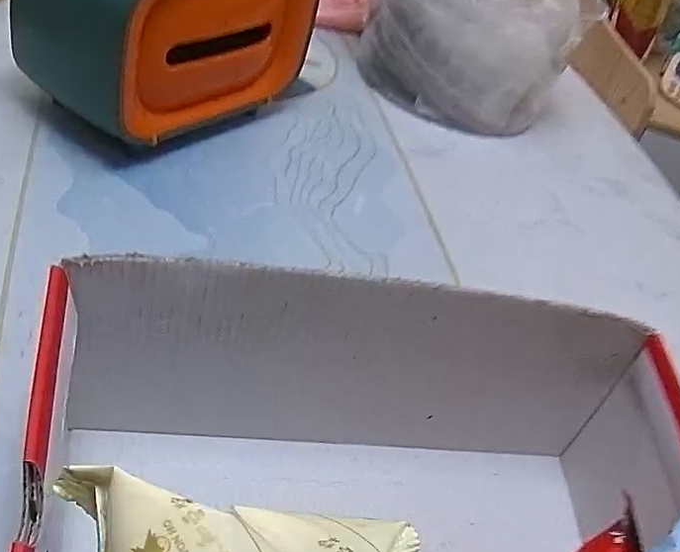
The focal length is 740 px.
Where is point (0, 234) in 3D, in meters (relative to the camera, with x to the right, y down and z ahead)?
(-0.207, -0.032, 0.426)

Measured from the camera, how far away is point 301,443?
365 mm

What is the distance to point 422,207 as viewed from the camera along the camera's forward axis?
0.556 metres

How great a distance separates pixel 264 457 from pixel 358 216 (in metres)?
0.222

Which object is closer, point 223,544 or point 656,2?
point 223,544

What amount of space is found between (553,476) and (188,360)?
0.215 metres

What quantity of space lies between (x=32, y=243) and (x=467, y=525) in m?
0.300

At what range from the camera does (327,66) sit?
27.51 inches

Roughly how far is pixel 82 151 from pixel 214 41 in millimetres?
122

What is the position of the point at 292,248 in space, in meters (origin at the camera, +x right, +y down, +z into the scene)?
(-0.030, -0.018, 0.480)

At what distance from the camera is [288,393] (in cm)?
34.1

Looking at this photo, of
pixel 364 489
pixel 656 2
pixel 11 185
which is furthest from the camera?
pixel 656 2

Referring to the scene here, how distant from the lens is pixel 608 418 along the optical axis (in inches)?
14.40

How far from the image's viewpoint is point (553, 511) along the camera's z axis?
0.376 meters

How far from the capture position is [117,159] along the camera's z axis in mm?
509

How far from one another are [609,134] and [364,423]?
0.550 m

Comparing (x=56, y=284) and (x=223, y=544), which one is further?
(x=56, y=284)

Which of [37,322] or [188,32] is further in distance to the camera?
[188,32]

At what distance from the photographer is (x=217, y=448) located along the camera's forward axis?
0.350 meters

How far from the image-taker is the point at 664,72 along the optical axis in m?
0.843

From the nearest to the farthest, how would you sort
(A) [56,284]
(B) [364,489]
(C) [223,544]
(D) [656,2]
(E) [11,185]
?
(C) [223,544], (A) [56,284], (B) [364,489], (E) [11,185], (D) [656,2]

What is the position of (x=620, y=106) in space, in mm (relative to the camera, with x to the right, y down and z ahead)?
(328, -208, 813)

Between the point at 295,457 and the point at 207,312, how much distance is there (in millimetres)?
100
